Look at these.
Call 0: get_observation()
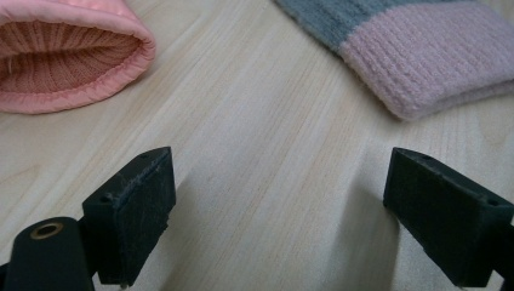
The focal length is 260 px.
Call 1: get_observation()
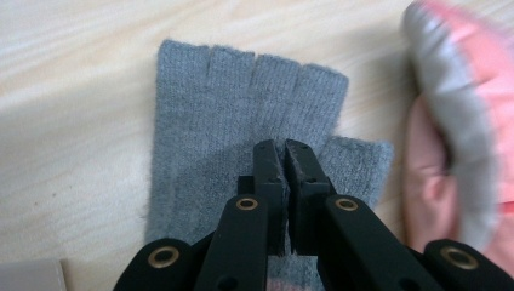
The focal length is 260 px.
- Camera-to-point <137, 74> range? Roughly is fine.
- The distance between the lens and point <137, 74> is 14 cm.
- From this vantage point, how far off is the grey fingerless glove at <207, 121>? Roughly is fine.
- In camera coordinates, the grey fingerless glove at <207, 121> has a depth of 12 cm.
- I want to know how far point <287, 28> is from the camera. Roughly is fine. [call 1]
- Looking through the camera, point <287, 28> is about 16 cm away.
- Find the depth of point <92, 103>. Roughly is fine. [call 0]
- The range from the camera to point <92, 103> is 12 cm.
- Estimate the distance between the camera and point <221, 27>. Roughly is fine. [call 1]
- The camera depth at point <221, 27> is 16 cm.
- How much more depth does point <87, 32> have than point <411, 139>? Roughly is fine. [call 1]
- Seen from the camera, point <87, 32> lies further off than point <411, 139> by about 4 cm.
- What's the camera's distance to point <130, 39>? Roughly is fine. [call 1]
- Relative to the camera, point <130, 39> sits at a depth of 15 cm.
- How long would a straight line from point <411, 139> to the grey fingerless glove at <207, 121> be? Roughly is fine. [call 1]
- Point <411, 139> and the grey fingerless glove at <207, 121> are 9 cm apart.
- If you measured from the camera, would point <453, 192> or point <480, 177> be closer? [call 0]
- Of point <453, 192> and point <480, 177>, nearest the camera position is point <453, 192>.
